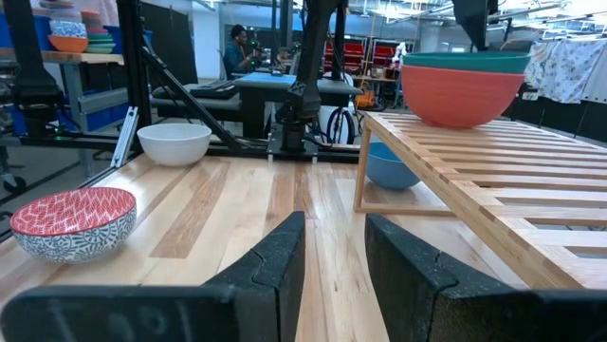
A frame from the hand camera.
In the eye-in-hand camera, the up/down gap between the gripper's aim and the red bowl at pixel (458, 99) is 1.1 cm up.
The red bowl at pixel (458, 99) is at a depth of 35.5 cm.
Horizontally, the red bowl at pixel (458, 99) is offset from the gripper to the right.
